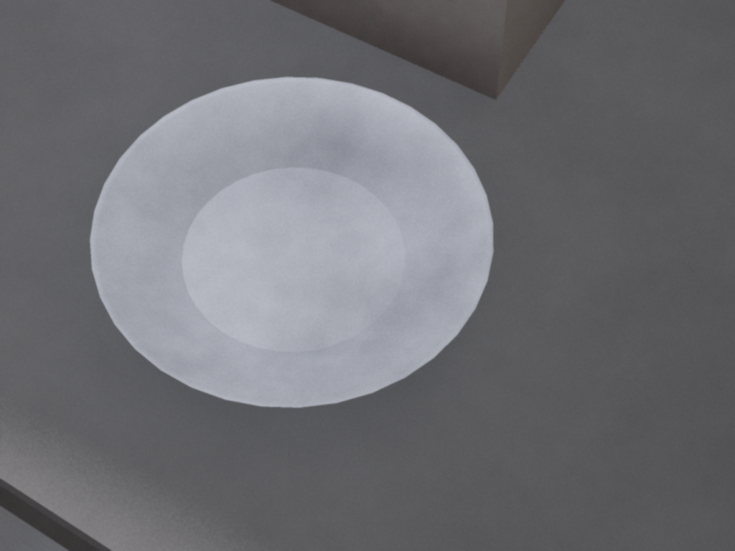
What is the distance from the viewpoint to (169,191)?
2.507ft

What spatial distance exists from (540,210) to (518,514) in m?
0.154

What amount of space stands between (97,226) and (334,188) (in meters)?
0.111

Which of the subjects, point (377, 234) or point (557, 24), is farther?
point (557, 24)

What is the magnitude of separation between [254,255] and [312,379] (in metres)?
0.076

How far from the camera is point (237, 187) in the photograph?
30.48 inches

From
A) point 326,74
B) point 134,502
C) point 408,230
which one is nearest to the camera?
point 134,502

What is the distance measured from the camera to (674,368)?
2.387ft

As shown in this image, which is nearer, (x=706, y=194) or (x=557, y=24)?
(x=706, y=194)

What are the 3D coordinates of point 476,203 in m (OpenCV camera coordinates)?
(0.049, -0.032, 0.748)

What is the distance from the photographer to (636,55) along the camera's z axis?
0.826 m

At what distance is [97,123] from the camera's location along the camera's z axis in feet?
2.624

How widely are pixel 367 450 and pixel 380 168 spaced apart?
141 mm

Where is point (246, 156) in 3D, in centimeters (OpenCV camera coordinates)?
(-5.6, -5.5, 78.0)

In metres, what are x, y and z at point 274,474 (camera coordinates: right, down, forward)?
(-0.039, 0.083, 0.697)

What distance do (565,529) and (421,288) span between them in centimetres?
12.5

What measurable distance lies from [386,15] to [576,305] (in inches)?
6.75

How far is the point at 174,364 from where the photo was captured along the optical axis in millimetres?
701

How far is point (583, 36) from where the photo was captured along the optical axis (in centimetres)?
83.3

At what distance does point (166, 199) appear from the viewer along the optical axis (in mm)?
762

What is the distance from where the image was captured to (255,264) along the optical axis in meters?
0.751

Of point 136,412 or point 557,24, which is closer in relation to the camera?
point 136,412

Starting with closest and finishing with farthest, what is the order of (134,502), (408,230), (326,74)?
(134,502)
(408,230)
(326,74)
